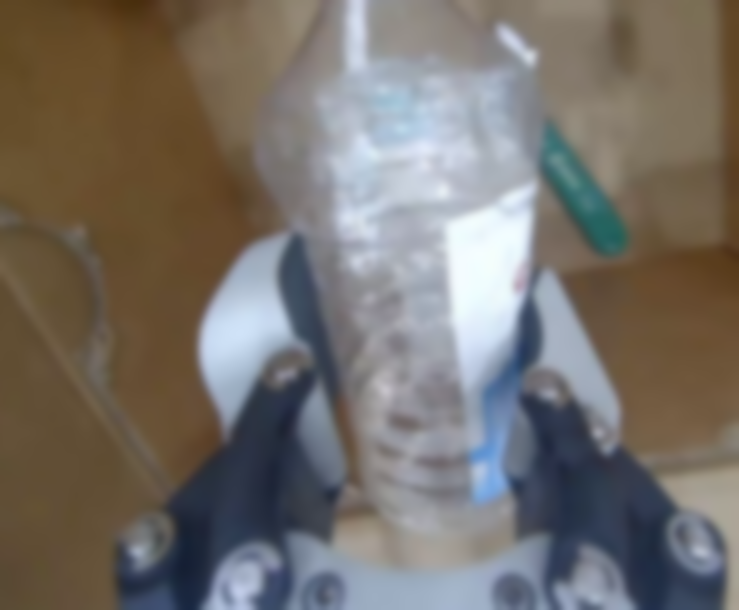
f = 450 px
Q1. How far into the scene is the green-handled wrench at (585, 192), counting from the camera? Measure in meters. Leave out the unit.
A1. 0.235

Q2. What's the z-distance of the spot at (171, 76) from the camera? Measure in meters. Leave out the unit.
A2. 0.257

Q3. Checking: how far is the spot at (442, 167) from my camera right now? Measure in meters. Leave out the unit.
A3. 0.087

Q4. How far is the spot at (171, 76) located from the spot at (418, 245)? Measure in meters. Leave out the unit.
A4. 0.235

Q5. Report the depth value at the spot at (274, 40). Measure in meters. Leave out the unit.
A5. 0.252

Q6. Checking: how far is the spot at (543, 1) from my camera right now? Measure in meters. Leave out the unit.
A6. 0.212

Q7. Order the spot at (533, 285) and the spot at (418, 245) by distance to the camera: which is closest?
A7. spot at (418, 245)

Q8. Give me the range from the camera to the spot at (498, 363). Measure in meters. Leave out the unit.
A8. 0.115

